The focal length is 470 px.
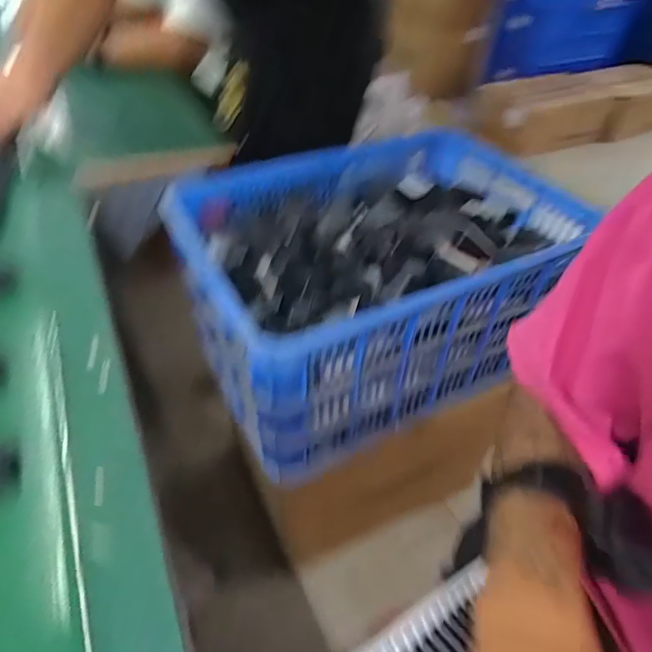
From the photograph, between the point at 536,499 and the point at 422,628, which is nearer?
the point at 536,499

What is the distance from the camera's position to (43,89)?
2.571 feet

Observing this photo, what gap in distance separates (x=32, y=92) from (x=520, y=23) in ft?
7.471

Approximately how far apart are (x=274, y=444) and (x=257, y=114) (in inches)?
49.45

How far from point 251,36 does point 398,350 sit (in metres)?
1.072

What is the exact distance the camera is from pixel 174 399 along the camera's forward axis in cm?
116.5

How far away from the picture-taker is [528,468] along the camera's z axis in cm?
31.0

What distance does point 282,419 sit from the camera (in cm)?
60.2

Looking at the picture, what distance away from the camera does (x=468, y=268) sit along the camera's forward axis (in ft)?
2.369

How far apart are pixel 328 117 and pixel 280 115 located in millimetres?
162

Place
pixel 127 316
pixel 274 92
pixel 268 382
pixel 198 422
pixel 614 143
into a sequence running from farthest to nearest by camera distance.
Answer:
pixel 614 143 > pixel 274 92 > pixel 198 422 > pixel 127 316 > pixel 268 382

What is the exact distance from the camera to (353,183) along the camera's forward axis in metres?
0.877

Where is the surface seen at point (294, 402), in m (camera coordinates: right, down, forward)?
(-0.039, 0.096, 0.591)

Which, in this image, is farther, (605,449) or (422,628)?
(422,628)

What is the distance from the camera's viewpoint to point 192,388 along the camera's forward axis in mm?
1180

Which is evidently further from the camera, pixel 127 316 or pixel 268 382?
pixel 127 316

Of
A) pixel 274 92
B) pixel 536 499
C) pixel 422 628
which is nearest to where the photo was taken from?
pixel 536 499

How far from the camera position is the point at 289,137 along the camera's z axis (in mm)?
1653

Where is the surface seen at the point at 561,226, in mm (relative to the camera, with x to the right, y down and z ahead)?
(384, -162, 768)

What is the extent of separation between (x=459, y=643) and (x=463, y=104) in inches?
93.84

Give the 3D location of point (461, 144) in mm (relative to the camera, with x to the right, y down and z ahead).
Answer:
(259, -346, 901)

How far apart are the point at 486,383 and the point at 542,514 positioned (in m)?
0.589

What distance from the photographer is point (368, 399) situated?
0.687m
